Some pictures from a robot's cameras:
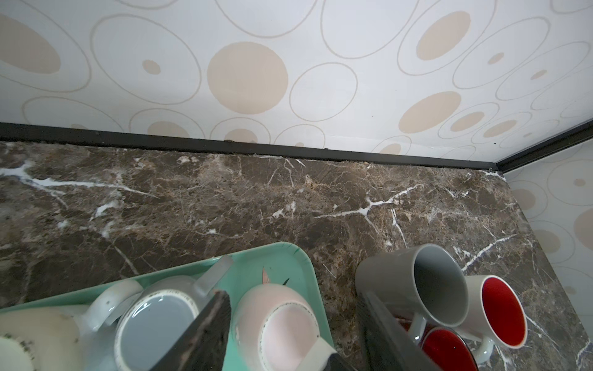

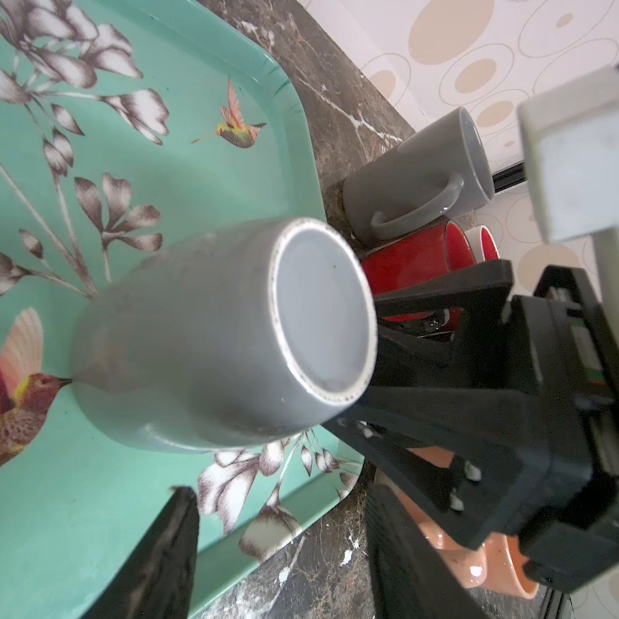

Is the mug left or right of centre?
Right
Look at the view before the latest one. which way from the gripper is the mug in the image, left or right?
Right
